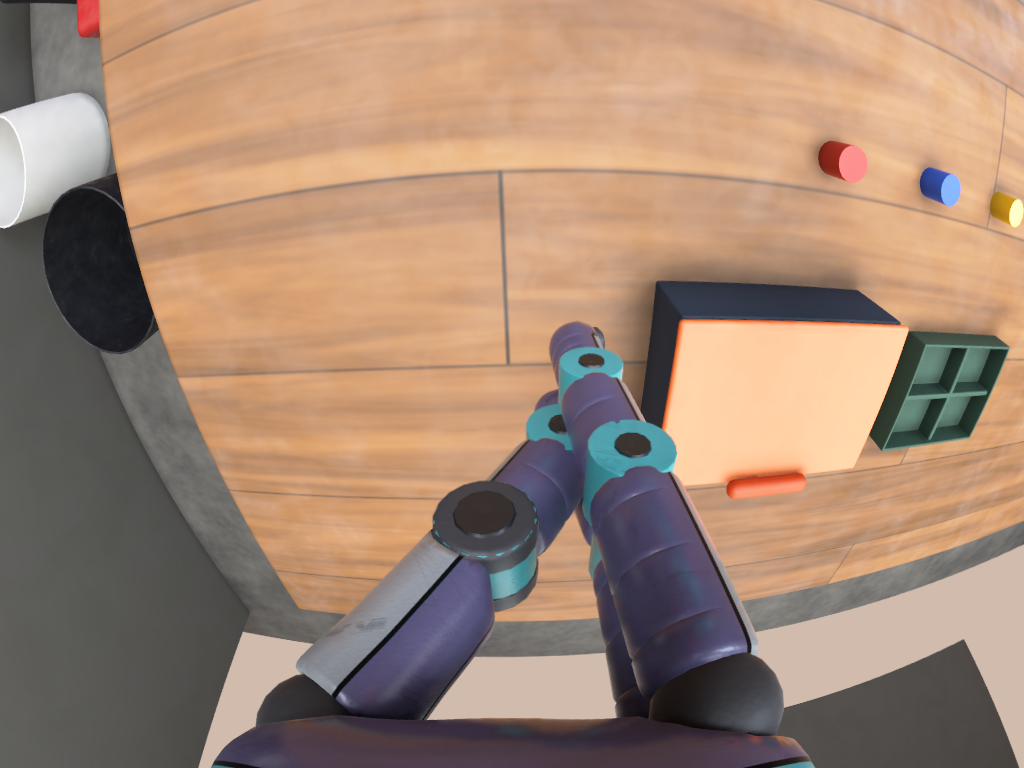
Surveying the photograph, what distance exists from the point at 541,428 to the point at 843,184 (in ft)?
1.079

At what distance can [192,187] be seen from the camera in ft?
0.892

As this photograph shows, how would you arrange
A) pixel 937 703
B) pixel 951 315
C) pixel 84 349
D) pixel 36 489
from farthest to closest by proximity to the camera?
pixel 937 703 > pixel 84 349 > pixel 36 489 > pixel 951 315

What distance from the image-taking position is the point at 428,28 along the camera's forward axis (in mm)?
227

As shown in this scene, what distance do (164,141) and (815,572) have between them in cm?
83.5

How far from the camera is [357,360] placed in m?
0.350

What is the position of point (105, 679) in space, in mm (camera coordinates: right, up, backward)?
(-1507, -1095, -1068)

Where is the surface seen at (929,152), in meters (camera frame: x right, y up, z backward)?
(0.329, 0.182, -0.243)

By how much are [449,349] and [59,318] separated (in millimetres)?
1685

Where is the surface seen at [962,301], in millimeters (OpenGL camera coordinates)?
(431, 79, -309)

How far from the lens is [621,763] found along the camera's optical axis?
3.2cm

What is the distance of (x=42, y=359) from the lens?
1027mm

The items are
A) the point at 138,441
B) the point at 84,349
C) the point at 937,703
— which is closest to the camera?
the point at 84,349

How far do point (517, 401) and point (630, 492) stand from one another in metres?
0.304

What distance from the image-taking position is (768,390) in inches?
11.12

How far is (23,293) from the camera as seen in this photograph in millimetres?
926

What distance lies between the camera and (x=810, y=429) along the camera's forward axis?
0.986ft

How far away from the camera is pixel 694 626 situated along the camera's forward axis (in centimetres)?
4.7

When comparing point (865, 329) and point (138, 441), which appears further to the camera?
point (138, 441)

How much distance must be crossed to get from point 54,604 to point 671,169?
1957 mm

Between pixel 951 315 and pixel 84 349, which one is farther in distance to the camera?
pixel 84 349

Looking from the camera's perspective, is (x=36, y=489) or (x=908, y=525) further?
(x=36, y=489)

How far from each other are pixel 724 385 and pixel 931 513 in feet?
1.744
